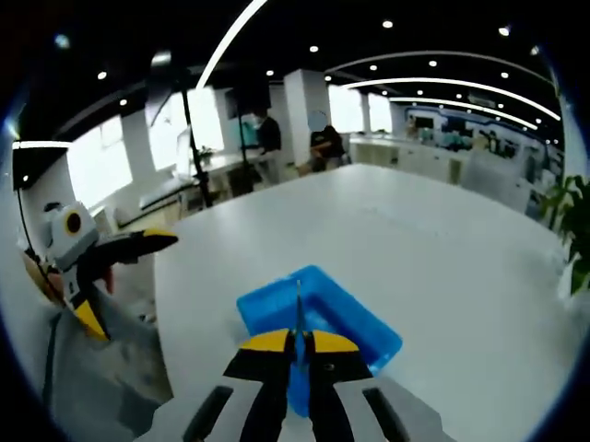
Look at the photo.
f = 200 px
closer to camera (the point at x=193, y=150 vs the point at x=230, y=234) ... The point at x=230, y=234
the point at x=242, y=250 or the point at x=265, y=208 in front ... The point at x=242, y=250
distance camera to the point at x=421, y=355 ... 17.4 centimetres
